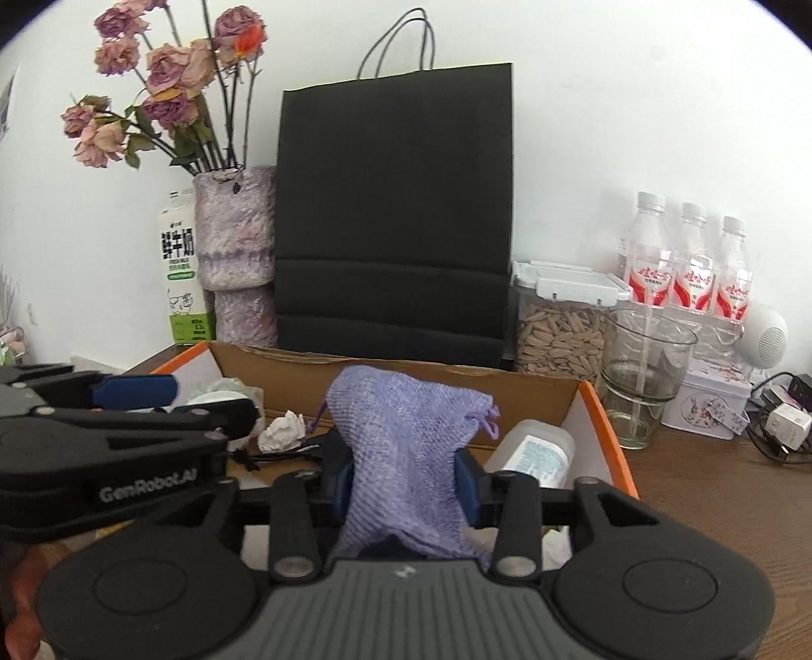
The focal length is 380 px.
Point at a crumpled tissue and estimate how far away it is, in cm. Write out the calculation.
Position in the image: (280, 431)
Edges: (276, 417), (287, 451)
Span in pixels = √((287 − 276)² + (451 − 417)²) = 36 px
Actual span ≈ 2.8 cm
Depth = focal length × actual span / span in pixels = 380 × 2.8 / 36 = 29.6 cm
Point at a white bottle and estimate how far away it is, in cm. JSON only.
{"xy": [533, 452], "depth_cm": 18.8}
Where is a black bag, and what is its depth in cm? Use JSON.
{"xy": [393, 212], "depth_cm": 33.8}
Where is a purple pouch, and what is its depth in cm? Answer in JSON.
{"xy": [407, 431], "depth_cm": 13.1}
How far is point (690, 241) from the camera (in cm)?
32.0
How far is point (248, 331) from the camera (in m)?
0.447
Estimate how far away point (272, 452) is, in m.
0.278
